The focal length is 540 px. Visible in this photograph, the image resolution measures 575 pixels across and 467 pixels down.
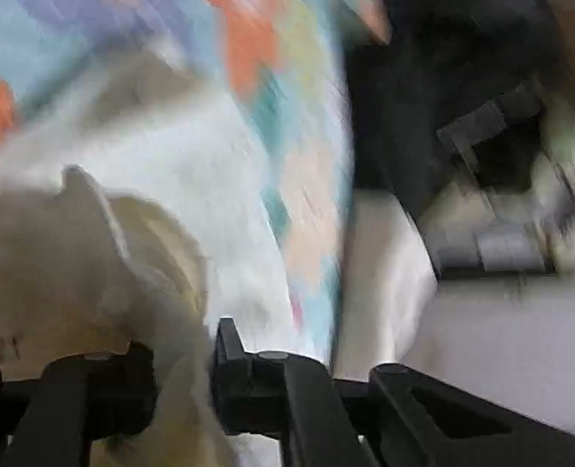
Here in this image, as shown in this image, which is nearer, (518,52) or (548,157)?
(518,52)

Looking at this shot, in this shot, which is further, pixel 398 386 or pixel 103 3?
pixel 103 3

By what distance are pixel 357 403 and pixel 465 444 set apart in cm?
2.5

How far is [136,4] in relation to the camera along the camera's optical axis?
0.269m

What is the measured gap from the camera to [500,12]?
3.800 ft

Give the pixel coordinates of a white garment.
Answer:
(147, 220)

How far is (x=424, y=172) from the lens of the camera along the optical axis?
741 mm

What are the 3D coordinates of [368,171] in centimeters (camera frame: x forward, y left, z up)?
(67.0, -10.1, 7.6)

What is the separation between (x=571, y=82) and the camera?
126.6 cm

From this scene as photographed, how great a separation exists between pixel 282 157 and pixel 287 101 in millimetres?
54

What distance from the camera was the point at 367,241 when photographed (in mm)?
643

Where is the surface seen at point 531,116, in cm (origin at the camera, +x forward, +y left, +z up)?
(149.0, -74.0, 33.2)

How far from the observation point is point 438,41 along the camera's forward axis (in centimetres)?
125.0

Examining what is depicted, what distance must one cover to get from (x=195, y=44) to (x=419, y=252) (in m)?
0.442

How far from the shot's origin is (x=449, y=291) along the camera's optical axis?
2636 mm

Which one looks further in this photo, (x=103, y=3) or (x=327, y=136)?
(x=327, y=136)

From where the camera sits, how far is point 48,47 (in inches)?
8.22

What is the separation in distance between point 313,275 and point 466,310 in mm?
2837
